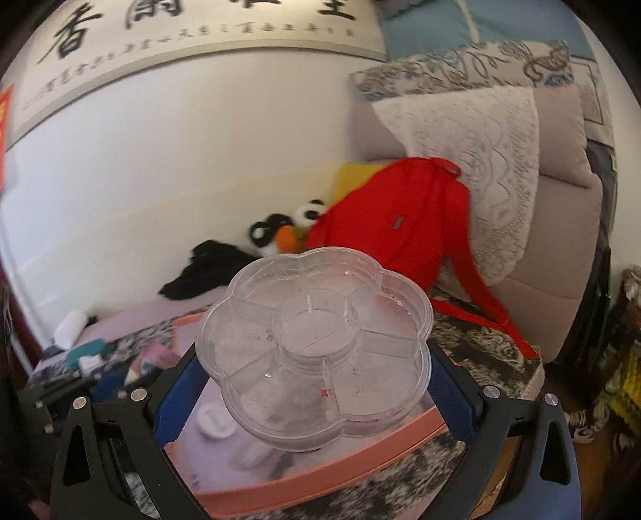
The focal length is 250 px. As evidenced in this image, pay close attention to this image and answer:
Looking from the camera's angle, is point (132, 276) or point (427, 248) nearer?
point (427, 248)

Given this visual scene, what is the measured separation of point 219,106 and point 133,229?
0.54 metres

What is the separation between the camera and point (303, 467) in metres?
0.27

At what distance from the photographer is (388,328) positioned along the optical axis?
0.326ft

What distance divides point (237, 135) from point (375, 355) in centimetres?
90.9

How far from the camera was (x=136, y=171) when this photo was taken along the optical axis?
0.64 meters

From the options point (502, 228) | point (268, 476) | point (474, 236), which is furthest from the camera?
point (474, 236)

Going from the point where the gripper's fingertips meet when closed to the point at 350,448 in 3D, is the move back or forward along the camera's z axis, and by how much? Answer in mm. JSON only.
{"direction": "forward", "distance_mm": 160}

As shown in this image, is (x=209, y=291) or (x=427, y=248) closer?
(x=427, y=248)

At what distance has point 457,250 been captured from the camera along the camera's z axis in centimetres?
56.1

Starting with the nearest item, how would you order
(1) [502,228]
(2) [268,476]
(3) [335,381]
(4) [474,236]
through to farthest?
(3) [335,381]
(2) [268,476]
(1) [502,228]
(4) [474,236]

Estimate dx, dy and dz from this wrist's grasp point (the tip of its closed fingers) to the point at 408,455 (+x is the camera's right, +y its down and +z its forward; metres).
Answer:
(0.137, 0.236, 0.141)

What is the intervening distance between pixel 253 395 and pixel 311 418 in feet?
0.07

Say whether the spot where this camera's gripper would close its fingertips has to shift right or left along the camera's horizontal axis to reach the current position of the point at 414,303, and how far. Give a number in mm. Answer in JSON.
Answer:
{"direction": "right", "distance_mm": 43}

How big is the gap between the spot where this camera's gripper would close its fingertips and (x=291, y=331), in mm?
37

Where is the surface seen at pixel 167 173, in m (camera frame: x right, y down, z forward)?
(-0.518, -0.343, 0.702)

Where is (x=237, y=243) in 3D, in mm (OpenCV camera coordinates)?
(-301, -107, 919)

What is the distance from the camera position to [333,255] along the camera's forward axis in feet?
0.40

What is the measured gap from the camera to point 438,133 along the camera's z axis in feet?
1.86

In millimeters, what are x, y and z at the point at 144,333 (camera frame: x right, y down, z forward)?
(-501, 180, 577)

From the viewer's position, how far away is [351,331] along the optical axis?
0.09m

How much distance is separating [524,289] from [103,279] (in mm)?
1387

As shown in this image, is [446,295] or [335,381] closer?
[335,381]

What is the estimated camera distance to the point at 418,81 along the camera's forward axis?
589 mm

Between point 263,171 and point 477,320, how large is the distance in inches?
33.81

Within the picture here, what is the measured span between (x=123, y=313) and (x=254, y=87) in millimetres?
962

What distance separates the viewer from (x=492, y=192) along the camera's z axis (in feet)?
1.61
